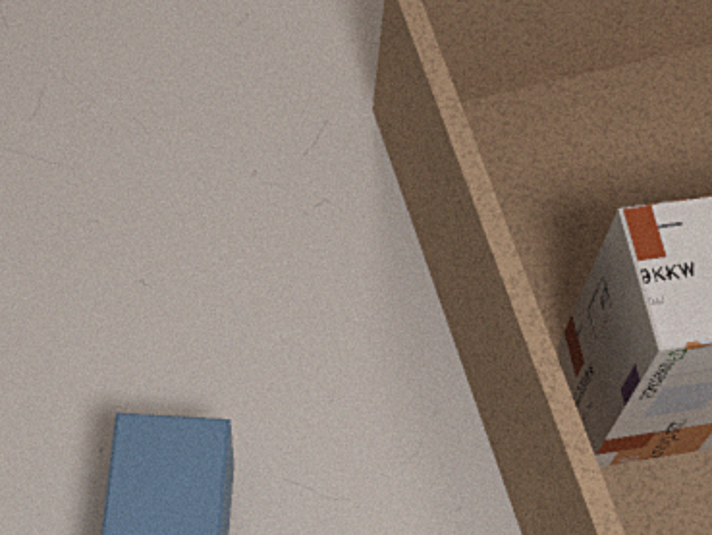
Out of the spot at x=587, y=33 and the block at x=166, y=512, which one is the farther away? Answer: The spot at x=587, y=33, by depth.
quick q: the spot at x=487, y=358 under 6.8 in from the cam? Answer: No.
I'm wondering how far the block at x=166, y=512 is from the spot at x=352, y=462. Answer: Close to 3 in.
